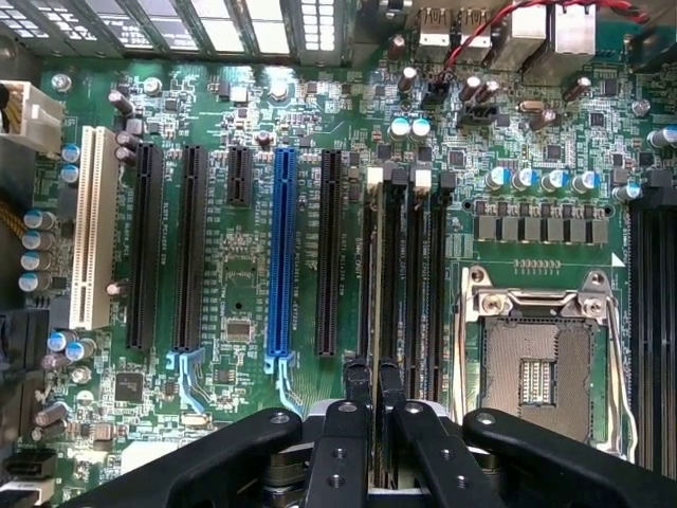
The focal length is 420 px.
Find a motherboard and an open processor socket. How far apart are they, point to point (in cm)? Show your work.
Motherboard: at (249, 291), depth ≈ 18.8 cm
Open processor socket: at (538, 375), depth ≈ 18.6 cm
Difference across the image ≈ 13.5 cm
Depth difference = 18.8 − 18.6 = 0.2 cm
Distance = √(difference across the image² + depth difference²) = √(13.5² + 0.2²) = 13.5 cm
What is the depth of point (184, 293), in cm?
17.9
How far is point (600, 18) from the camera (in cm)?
18.1
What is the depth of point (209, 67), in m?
0.192
